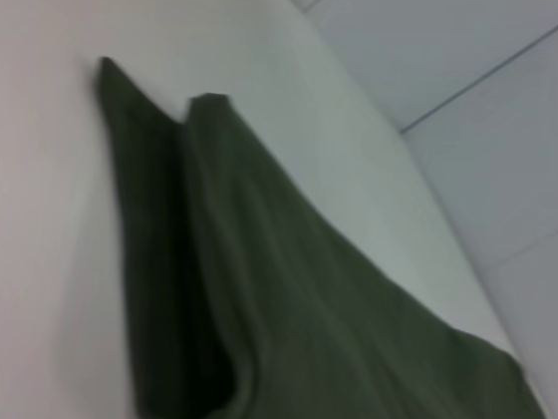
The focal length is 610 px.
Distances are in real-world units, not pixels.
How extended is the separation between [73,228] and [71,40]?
0.127 m

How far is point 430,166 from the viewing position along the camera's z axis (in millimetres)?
1273

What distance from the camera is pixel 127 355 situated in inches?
8.09

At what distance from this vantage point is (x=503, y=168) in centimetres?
117.6

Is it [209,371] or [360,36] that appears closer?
[209,371]

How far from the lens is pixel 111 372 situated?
0.644 ft

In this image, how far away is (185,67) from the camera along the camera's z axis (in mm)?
423

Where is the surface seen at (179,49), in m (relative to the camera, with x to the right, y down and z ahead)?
(-0.070, -0.113, 0.435)

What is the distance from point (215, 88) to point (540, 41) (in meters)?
1.016

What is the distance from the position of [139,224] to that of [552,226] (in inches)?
38.13

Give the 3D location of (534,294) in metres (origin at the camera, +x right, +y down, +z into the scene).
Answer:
(0.428, 0.143, 1.025)

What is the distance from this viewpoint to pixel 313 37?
103.8 cm

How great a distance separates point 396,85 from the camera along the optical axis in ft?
4.108

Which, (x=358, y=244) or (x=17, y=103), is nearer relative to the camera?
(x=17, y=103)

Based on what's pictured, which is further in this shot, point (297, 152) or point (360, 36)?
point (360, 36)

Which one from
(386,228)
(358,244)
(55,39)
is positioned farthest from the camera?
(386,228)

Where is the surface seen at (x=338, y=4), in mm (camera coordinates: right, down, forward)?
(104, -362, 1089)

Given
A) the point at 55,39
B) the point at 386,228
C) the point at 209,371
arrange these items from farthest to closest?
the point at 386,228, the point at 55,39, the point at 209,371

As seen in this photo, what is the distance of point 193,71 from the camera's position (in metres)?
0.433

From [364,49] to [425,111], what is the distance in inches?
9.45

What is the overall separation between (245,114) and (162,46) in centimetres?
9.1

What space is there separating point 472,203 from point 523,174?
10.4 centimetres

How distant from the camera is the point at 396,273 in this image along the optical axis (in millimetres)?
596
